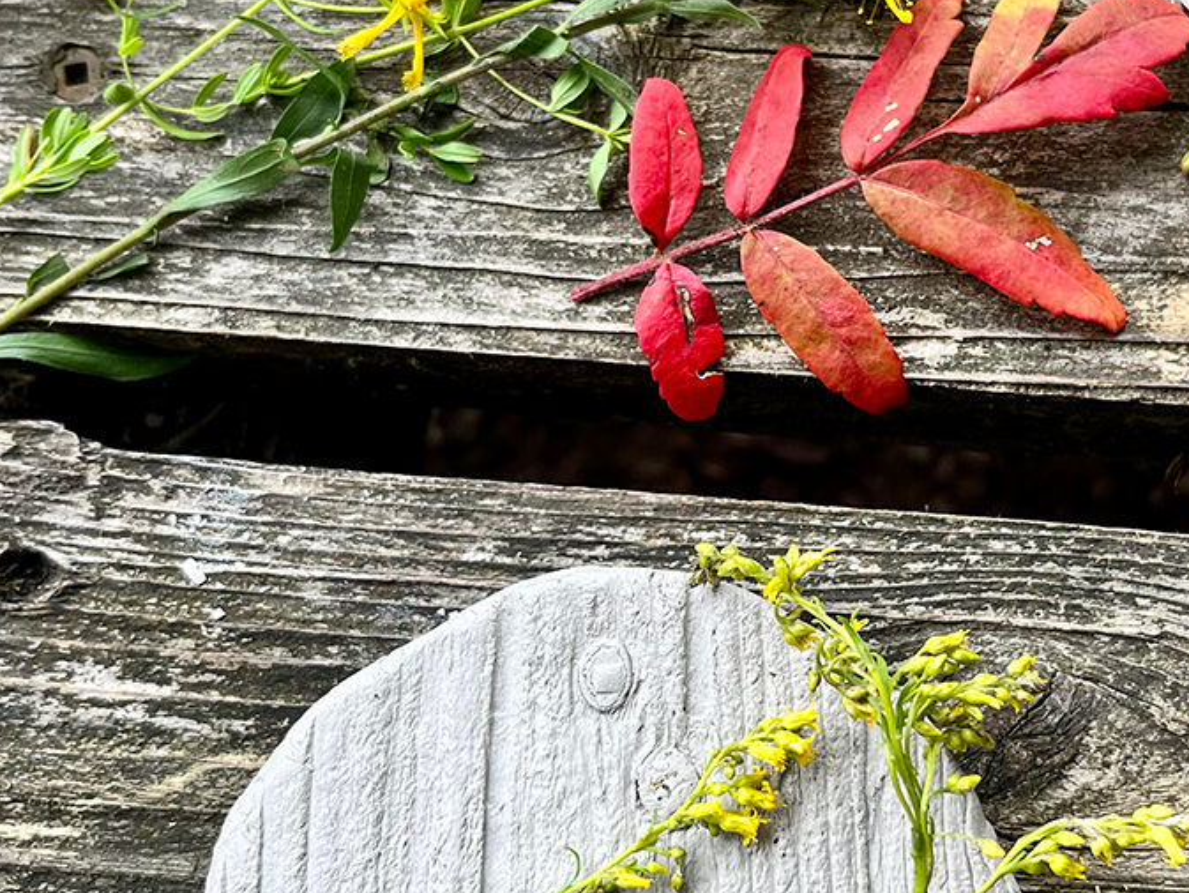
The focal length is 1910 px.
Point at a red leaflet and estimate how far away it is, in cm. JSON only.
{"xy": [990, 236], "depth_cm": 22.9}
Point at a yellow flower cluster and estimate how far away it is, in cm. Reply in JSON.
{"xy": [749, 777], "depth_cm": 21.2}
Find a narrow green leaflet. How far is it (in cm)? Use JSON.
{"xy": [75, 356], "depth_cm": 24.0}
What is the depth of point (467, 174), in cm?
24.0
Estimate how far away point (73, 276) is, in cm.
23.9
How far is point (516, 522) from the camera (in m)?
0.240
